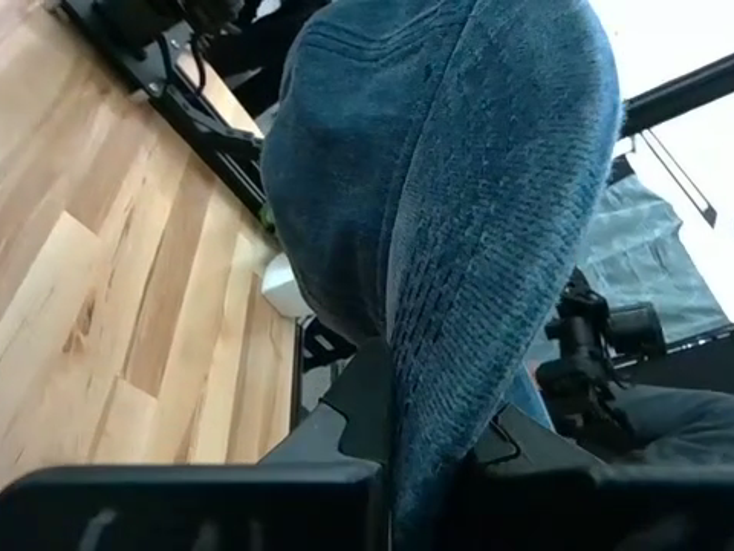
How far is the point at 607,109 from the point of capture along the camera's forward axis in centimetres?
7.2

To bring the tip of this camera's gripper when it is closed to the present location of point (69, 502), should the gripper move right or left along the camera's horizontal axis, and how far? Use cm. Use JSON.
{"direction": "left", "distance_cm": 2.9}

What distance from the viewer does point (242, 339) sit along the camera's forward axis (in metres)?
0.54

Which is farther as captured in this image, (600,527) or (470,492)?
(470,492)

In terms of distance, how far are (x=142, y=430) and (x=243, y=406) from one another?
13.1 cm

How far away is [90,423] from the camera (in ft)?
1.12

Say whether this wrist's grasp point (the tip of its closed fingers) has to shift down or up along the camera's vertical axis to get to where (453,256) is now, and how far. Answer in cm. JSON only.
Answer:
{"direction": "up", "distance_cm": 2.3}

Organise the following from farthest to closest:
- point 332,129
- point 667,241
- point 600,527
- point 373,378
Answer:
1. point 667,241
2. point 332,129
3. point 373,378
4. point 600,527

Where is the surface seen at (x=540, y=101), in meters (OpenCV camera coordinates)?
(0.027, -0.027, 0.079)

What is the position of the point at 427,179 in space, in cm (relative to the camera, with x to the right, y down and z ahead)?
(1.2, -1.9, 9.7)

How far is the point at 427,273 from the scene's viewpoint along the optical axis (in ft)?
0.29

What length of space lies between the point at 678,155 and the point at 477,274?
13.585 feet

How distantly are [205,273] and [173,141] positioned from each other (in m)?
0.16

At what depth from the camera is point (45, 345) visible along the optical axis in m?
0.33

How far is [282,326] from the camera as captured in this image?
624 mm

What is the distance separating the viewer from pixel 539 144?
0.251 ft

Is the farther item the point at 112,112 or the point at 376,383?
the point at 112,112

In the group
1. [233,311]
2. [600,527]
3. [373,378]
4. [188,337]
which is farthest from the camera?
[233,311]

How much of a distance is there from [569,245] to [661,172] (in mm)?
4079

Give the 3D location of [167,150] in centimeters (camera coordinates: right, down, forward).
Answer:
(-21.6, -13.5, 53.3)

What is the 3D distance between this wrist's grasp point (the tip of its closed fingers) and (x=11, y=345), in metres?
0.31

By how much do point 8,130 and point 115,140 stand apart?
10.8cm

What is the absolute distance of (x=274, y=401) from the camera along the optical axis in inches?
21.67

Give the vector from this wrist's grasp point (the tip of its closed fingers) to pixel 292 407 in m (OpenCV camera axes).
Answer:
(-0.096, 0.136, 0.473)

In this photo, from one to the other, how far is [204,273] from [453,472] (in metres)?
0.49

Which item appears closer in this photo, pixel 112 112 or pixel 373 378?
pixel 373 378

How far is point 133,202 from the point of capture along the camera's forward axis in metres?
0.46
